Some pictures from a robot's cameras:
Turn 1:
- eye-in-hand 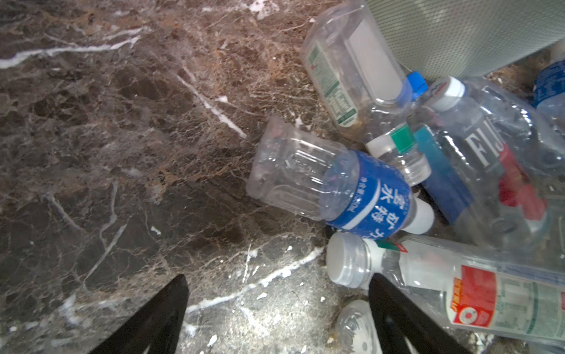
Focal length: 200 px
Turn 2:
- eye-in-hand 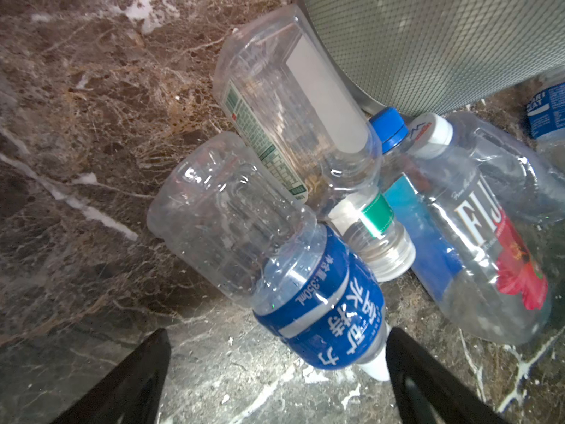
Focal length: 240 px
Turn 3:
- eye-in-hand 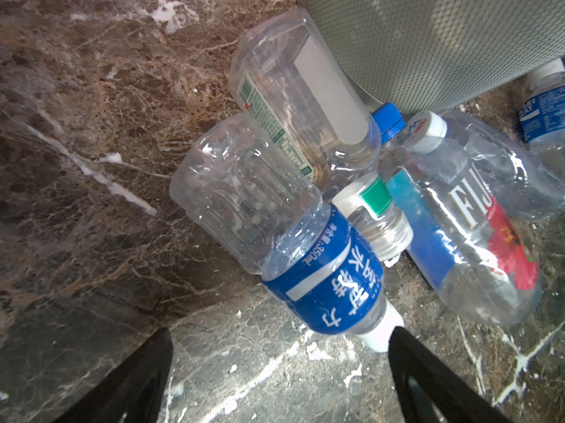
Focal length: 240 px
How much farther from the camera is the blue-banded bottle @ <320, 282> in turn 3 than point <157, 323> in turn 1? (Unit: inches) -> 1.9
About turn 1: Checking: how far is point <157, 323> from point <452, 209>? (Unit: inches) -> 10.3
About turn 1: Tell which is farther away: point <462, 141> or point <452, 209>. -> point <452, 209>
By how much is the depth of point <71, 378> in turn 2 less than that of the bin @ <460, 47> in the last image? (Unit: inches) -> 1.4
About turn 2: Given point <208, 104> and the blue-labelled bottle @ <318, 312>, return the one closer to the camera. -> blue-labelled bottle @ <318, 312>
